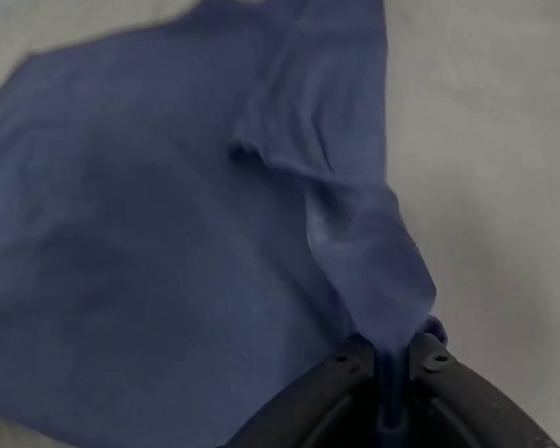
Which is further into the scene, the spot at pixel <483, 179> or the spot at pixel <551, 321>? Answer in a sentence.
Comparing the spot at pixel <551, 321> and the spot at pixel <483, 179>, the more distant object is the spot at pixel <483, 179>.

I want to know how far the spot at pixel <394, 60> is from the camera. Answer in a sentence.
The distance from the camera to the spot at pixel <394, 60> comes out to 246 mm.

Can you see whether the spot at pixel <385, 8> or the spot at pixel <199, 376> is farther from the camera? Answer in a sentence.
Given the spot at pixel <385, 8> and the spot at pixel <199, 376>, the farther one from the lens is the spot at pixel <385, 8>.

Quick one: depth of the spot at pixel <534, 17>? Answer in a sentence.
The range from the camera to the spot at pixel <534, 17> is 229 mm.

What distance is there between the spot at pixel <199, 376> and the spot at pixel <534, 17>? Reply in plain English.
Straight-line distance, the spot at pixel <199, 376> to the spot at pixel <534, 17>: 357 mm.

